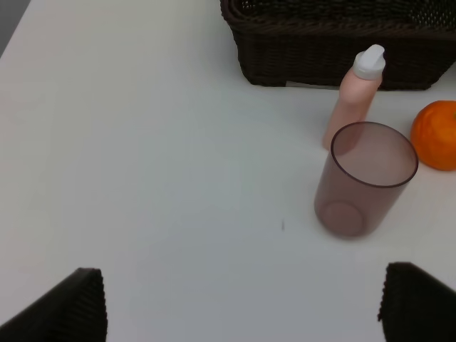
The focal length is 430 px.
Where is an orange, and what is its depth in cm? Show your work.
Pixel: (432, 135)
Endpoints: (433, 102), (433, 167)
Size in pixels = 167 − 102 = 65 px
Real size ≈ 6.8 cm
Distance = focal length × real size / size in pixels = 430 × 6.8 / 65 = 45.0 cm
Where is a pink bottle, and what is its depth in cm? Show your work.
Pixel: (360, 85)
Endpoints: (339, 91), (370, 104)
Size in pixels = √((370 − 339)² + (104 − 91)²) = 34 px
Real size ≈ 3.3 cm
Distance = focal length × real size / size in pixels = 430 × 3.3 / 34 = 41.7 cm
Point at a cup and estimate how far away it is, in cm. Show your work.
Pixel: (371, 165)
Endpoints: (324, 225), (393, 129)
Size in pixels = √((393 − 324)² + (225 − 129)²) = 118 px
Real size ≈ 10.6 cm
Distance = focal length × real size / size in pixels = 430 × 10.6 / 118 = 38.6 cm
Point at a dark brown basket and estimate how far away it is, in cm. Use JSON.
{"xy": [308, 42], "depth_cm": 45.9}
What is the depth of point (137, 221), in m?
0.41
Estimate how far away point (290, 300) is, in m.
0.38
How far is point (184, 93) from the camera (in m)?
0.51
